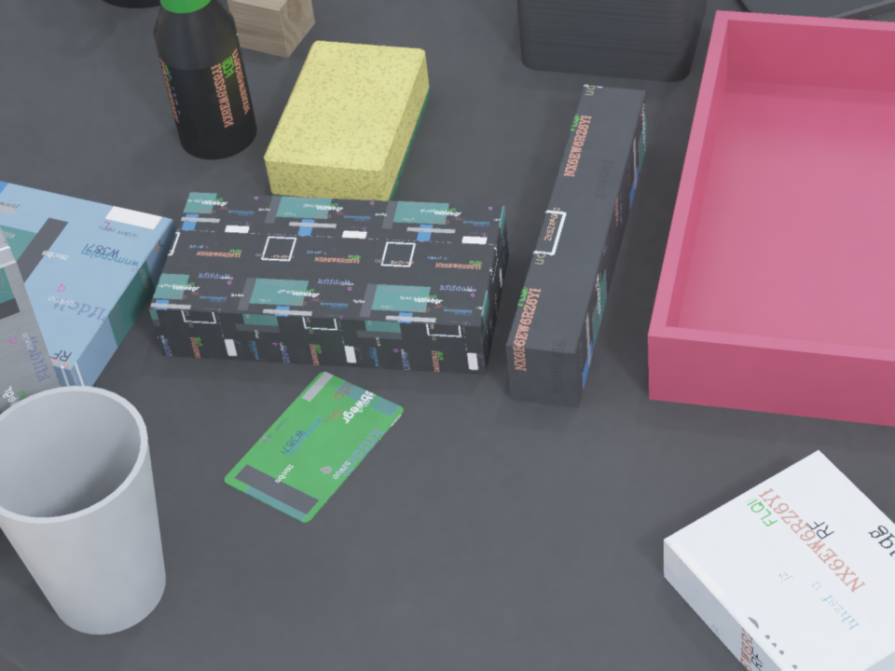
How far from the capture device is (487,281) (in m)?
1.017

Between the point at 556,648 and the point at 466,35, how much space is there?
457 mm

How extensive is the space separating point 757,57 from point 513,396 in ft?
0.919

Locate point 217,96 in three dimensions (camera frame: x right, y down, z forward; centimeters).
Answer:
(-13.2, -13.8, 112.7)

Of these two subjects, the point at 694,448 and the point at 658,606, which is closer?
the point at 658,606

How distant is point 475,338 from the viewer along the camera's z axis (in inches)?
39.54

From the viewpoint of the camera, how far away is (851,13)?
3.902ft

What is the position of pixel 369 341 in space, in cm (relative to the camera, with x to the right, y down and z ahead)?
(-4.1, 0.3, 101.9)

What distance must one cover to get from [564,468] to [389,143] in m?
0.234

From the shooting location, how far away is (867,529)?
35.37 inches

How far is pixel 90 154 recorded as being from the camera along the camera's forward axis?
1174 millimetres

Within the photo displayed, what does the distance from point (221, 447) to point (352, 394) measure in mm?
74

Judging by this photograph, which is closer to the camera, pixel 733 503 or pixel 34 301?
pixel 733 503

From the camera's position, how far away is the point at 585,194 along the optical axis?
3.442 ft

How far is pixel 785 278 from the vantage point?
104.9 cm

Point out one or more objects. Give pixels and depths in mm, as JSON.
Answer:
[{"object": "box", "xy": [577, 249], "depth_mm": 1021}, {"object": "card", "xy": [313, 446], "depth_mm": 1001}]

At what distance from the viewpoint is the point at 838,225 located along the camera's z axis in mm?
1072

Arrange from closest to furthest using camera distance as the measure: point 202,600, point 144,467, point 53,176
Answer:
point 144,467
point 202,600
point 53,176
